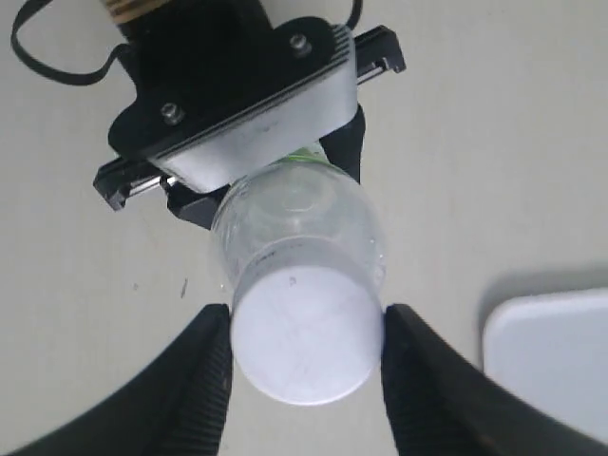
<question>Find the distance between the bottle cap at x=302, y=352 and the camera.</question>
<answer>0.093 m.</answer>
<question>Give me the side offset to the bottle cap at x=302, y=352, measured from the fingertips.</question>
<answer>0.002 m to the left.</answer>
